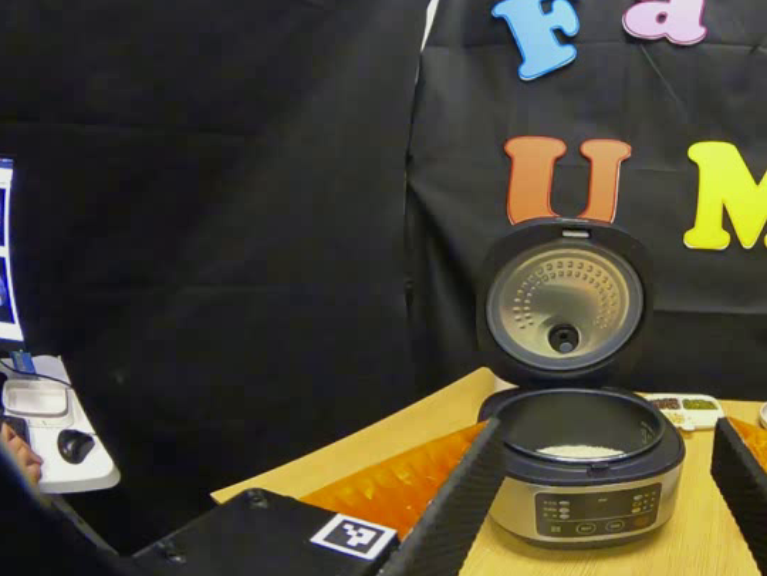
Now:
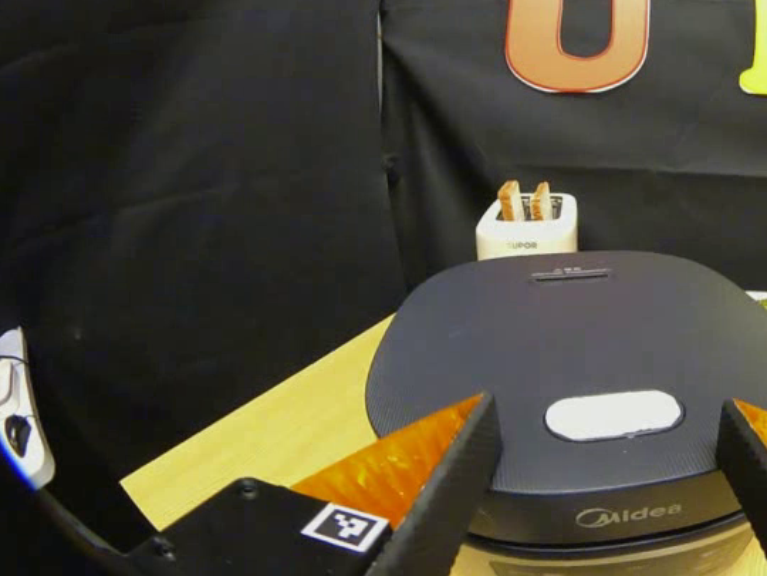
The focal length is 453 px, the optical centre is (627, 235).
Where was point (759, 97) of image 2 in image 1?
[698, 251]
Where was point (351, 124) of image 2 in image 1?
[380, 248]
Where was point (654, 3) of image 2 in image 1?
[622, 173]
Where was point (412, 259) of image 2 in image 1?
[422, 362]
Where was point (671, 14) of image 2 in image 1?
[634, 183]
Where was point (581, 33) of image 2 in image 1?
[566, 196]
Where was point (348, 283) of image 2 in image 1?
[365, 374]
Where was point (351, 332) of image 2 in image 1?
[363, 413]
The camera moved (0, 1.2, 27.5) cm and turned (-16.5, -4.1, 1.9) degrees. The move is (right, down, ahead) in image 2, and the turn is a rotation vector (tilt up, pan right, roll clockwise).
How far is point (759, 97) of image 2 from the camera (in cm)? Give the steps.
Same point in image 1: (698, 251)
Lens distortion: too large to triangulate
Estimated depth: about 80.9 cm
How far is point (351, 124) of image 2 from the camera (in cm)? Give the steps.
Same point in image 1: (380, 248)
Lens distortion: too large to triangulate
Estimated depth: about 76.9 cm
